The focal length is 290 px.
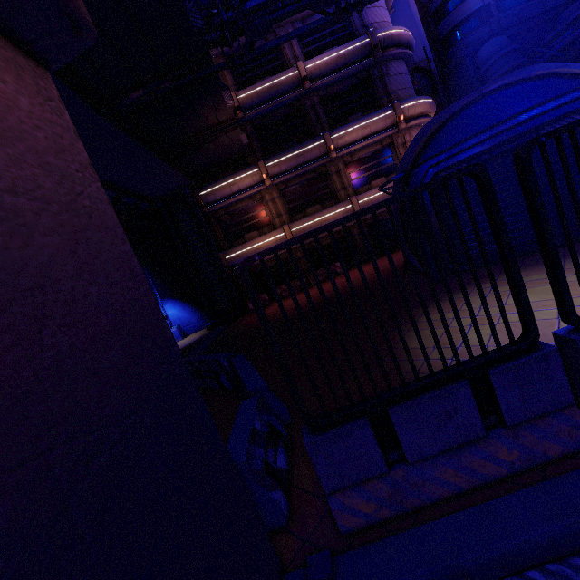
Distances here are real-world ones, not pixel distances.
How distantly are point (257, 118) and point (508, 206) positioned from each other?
1762 cm

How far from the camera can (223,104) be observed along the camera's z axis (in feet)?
43.3

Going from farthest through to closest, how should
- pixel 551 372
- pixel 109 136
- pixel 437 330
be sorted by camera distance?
pixel 109 136 > pixel 437 330 > pixel 551 372

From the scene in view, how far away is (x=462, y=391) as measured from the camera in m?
2.70

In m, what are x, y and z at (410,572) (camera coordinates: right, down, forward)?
(0.96, 2.23, 2.29)

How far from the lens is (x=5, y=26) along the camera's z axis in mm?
1853

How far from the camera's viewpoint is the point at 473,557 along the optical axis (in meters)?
2.22

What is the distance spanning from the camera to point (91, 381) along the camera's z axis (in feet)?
4.87

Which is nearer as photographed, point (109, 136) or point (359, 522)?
point (359, 522)

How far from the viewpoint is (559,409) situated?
2.72 m

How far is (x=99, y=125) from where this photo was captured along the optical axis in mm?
10242

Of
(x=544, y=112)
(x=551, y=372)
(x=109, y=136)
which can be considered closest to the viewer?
(x=551, y=372)

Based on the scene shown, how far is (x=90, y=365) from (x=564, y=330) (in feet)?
13.0

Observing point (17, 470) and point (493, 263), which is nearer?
point (17, 470)

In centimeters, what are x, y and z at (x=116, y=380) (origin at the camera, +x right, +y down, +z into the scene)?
(-99, 51, 165)

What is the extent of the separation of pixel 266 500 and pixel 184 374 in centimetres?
183

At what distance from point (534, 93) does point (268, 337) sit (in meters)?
10.00

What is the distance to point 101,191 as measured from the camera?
2.28 meters

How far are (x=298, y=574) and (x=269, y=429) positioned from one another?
5.74ft

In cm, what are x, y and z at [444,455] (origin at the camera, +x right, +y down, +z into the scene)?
(147, 158, 277)

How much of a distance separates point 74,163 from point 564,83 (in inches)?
438

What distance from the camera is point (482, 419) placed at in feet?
9.27

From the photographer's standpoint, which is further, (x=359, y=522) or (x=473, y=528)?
(x=359, y=522)
